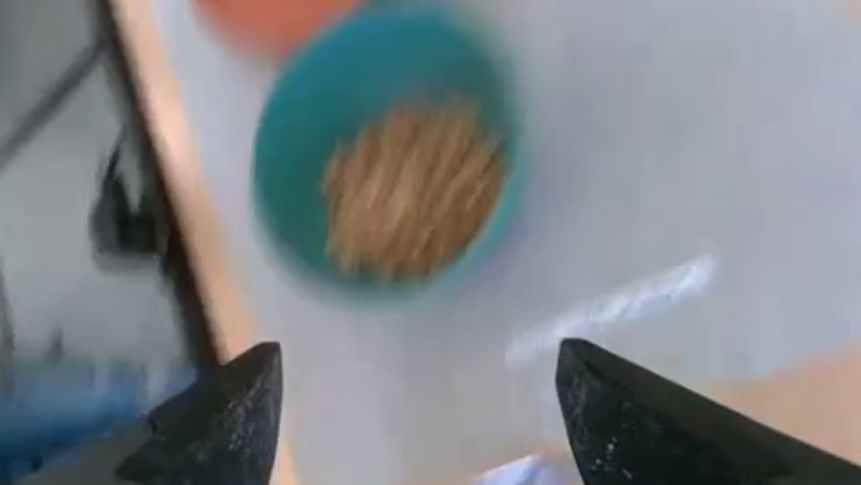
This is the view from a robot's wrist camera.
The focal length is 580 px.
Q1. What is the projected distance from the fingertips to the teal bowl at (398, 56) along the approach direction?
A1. 0.235 m forward.

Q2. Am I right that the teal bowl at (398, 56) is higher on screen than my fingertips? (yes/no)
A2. Yes.

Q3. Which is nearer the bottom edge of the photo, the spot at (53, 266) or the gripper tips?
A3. The gripper tips.

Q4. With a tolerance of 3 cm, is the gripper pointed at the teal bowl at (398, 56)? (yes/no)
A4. No

